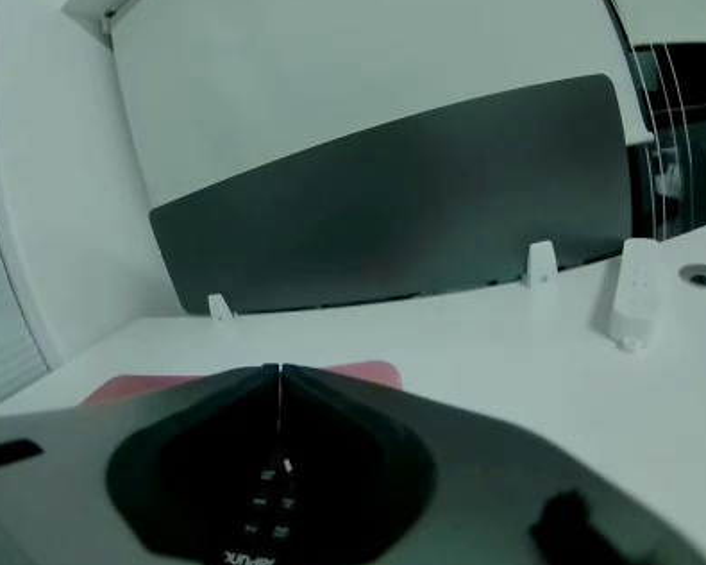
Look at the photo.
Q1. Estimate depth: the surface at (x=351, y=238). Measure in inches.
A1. Close to 14.9 inches.

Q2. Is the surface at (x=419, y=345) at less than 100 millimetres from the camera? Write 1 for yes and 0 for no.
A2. 0

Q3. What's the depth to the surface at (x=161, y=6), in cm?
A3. The depth is 36.2 centimetres.

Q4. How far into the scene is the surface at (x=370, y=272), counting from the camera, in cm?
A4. The camera is 39.7 centimetres from the surface at (x=370, y=272).

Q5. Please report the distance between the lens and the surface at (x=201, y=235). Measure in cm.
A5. Somewhere near 41.0 centimetres.

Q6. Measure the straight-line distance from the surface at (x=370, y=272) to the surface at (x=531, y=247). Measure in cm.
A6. approx 22.0 centimetres

